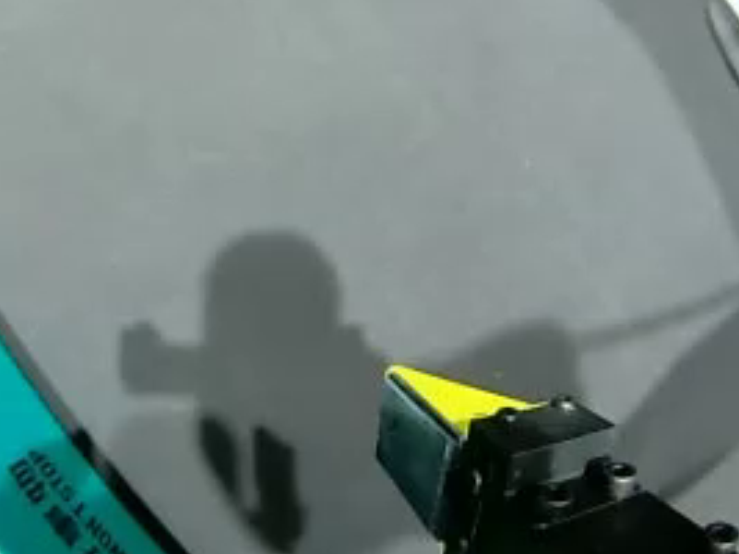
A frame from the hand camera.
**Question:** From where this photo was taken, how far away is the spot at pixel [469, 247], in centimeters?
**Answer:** 34 cm.

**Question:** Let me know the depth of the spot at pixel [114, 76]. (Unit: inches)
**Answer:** 12 in.

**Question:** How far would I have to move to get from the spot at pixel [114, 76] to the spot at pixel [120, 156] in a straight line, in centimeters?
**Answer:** 5 cm.

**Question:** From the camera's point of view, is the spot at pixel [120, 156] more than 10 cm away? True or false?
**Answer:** True.

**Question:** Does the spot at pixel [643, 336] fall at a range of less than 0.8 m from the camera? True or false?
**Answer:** True.

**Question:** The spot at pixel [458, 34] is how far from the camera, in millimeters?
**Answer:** 356 mm.

